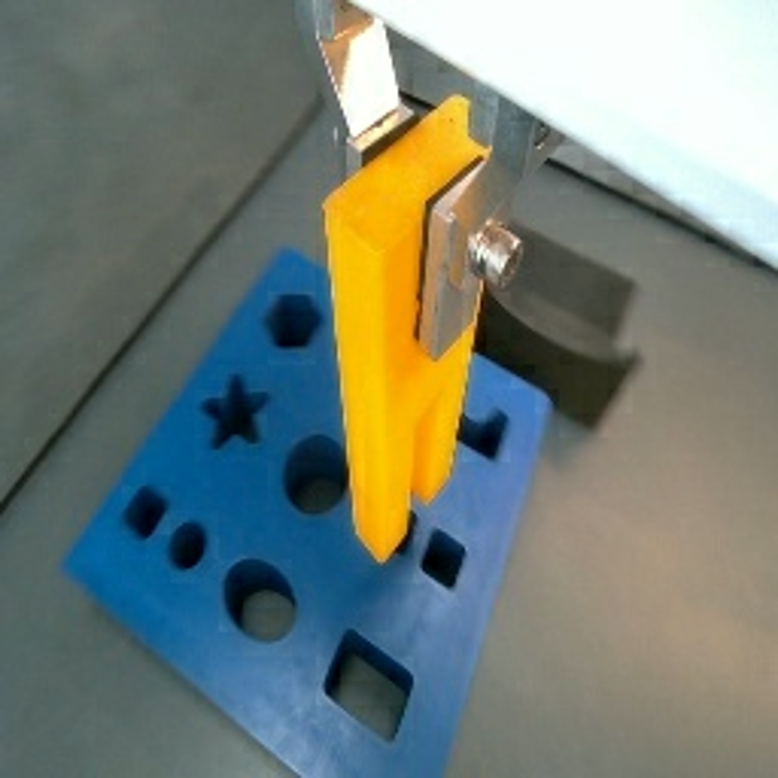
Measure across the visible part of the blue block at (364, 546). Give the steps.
Physical span ≈ 22.7 cm
Edges: (164, 413), (485, 627)
Span in pixels = √((485 − 164)² + (627 − 413)²) = 386 px
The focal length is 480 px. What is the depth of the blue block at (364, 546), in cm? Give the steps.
Distance = focal length × physical span ÷ span in pixels = 480 × 22.7 ÷ 386 = 28.2 cm
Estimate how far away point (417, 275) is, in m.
0.129
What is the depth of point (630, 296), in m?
0.403
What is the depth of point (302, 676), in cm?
25.4
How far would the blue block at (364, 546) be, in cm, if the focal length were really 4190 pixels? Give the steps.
Distance = focal length × physical span ÷ span in pixels = 4190 × 22.7 ÷ 386 = 246.4 cm
